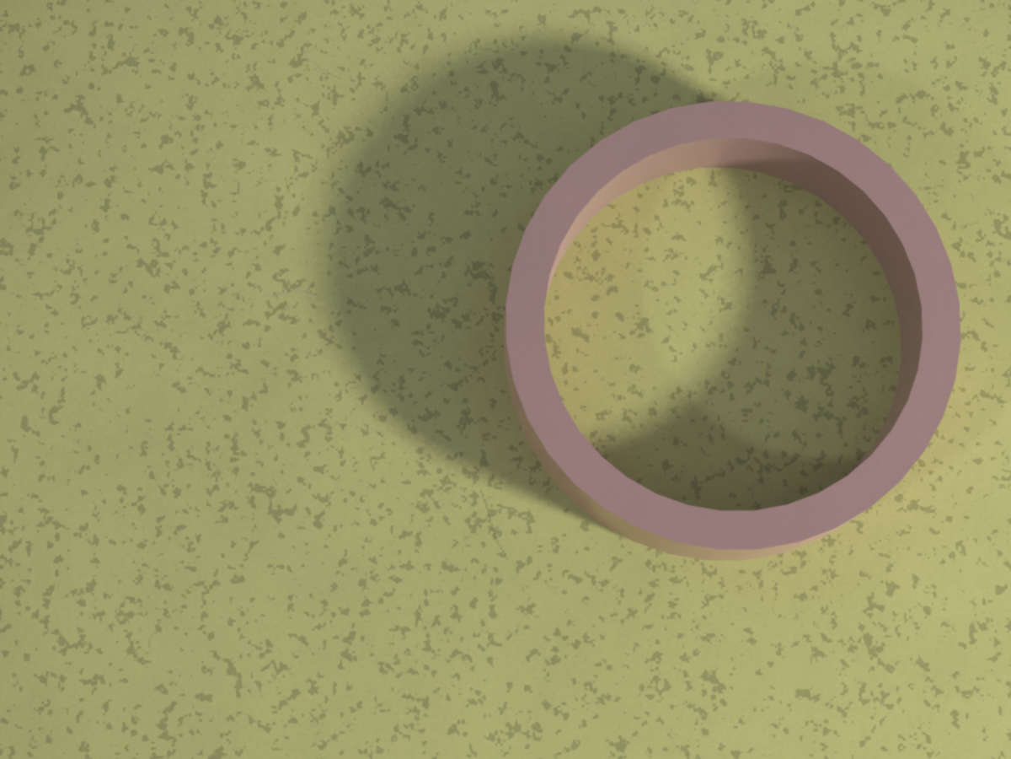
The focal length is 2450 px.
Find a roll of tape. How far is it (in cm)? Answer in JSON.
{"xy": [819, 174], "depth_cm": 50.5}
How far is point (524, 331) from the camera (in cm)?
49.0
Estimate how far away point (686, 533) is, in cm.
48.4
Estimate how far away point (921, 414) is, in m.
0.489
